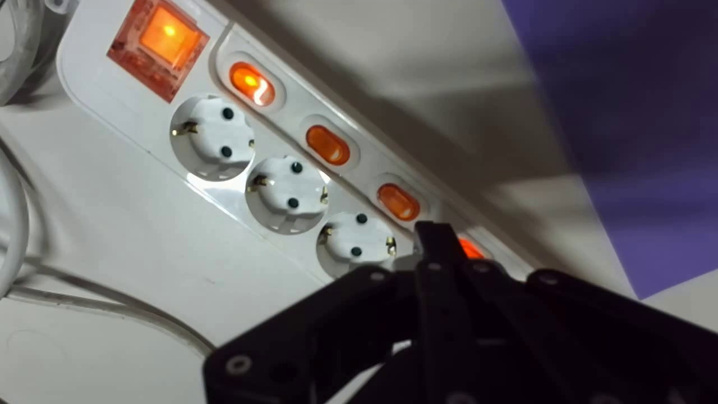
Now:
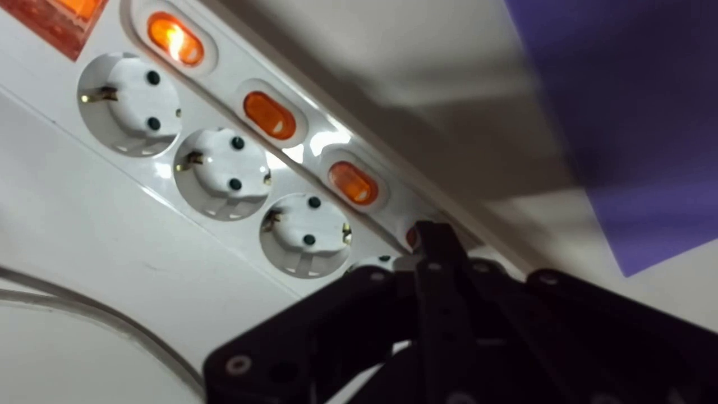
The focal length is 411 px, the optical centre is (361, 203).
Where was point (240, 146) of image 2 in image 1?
[298, 170]
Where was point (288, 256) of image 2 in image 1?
[338, 266]
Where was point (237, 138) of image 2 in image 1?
[296, 163]
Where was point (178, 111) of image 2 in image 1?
[251, 142]
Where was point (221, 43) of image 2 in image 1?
[289, 85]
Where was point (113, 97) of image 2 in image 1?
[194, 130]
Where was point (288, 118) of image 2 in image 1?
[343, 147]
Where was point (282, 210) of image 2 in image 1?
[333, 225]
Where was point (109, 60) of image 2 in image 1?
[194, 101]
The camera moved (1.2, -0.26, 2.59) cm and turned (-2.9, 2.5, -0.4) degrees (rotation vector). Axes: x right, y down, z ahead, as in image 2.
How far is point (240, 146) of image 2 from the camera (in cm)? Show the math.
In image 1: (298, 170)
Lens distortion: small
Corrected for the turn = (298, 170) rotated by (2.9, -2.5, 0.4) degrees = (279, 148)
Disparity in x = 279 - 240 = 39 px
Pixels from centre = 279 - 361 = -82 px
Depth = (focal length × move right - pixels from centre × move ahead) / disparity = (411 × 1.2 - (-82) × 2.59) / 39 = (493.2 - (-212.38)) / 39 = 705.58 / 39 = 18.1 cm
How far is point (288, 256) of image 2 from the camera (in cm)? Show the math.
In image 1: (338, 266)
Lens distortion: small
Corrected for the turn = (338, 266) rotated by (2.9, -2.5, 0.4) degrees = (320, 245)
Disparity in x = 320 - 288 = 32 px
Pixels from centre = 320 - 361 = -41 px
Depth = (focal length × move right - pixels from centre × move ahead) / disparity = (411 × 1.2 - (-41) × 2.59) / 32 = (493.2 - (-106.19)) / 32 = 599.39 / 32 = 18.7 cm
